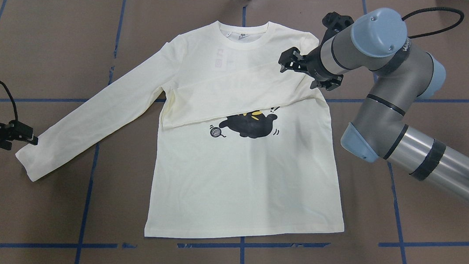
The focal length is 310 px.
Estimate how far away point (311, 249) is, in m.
0.758
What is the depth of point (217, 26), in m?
0.986
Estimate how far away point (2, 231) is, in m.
0.759
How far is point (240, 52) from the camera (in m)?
0.947
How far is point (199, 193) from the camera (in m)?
0.801
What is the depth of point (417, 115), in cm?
89.1
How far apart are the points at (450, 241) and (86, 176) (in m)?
0.953
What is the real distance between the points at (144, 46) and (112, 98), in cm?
20.1
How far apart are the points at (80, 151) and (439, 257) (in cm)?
96.5
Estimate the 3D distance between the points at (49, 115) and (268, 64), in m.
0.651
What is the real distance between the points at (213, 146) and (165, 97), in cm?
20.9
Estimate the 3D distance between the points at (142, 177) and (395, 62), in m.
0.655
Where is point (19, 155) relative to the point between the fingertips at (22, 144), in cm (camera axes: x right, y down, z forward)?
-2.8, 3.0, 2.4
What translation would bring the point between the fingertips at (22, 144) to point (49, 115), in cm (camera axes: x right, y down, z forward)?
2.2, -8.1, 7.3
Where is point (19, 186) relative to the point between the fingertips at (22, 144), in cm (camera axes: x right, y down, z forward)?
-0.7, 11.1, 0.1
